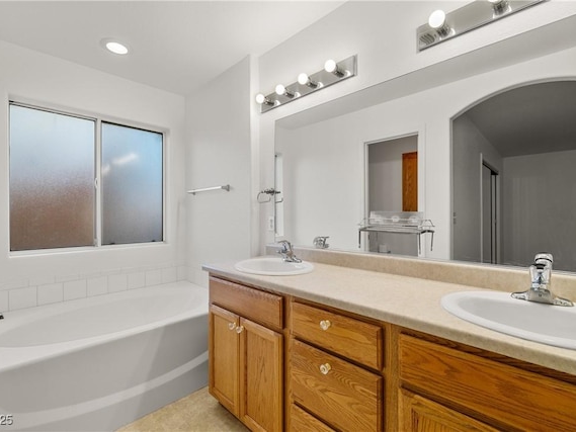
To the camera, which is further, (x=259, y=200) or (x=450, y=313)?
(x=259, y=200)

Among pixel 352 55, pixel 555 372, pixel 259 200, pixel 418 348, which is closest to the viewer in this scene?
pixel 555 372

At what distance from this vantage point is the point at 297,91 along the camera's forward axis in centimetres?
201

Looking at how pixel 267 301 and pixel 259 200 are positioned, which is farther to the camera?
pixel 259 200

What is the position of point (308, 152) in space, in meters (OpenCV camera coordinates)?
(0.14, -0.44, 2.05)

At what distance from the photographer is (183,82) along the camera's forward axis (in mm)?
2659

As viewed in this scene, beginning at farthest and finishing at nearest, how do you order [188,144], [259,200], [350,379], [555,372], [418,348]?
[188,144] > [259,200] > [350,379] > [418,348] > [555,372]

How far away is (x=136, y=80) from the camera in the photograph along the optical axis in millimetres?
2611

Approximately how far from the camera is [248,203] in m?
2.25

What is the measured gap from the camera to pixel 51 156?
2.32 meters

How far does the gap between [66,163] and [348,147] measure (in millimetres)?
2285

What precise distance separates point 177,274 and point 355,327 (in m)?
2.36

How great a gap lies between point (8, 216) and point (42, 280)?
20.7 inches

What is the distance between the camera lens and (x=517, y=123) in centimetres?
125

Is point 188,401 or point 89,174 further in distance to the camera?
point 89,174

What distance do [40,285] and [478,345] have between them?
9.04 ft

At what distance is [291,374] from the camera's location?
129 centimetres

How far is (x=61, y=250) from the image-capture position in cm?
233

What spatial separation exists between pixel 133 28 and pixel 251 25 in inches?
30.3

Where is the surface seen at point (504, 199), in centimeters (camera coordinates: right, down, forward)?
(90, -7, 126)

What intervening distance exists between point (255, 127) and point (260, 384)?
172 centimetres

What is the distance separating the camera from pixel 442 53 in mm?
1381

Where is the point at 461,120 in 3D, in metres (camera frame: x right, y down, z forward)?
(0.80, -0.44, 1.40)
